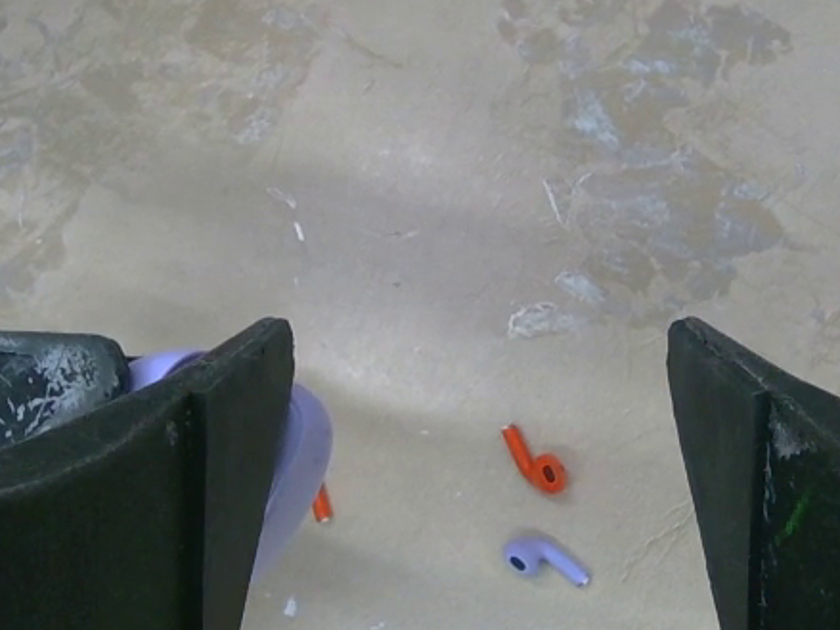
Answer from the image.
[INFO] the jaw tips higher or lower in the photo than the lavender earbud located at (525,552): higher
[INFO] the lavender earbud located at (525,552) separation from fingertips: 0.165 m
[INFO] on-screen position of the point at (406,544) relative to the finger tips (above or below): below
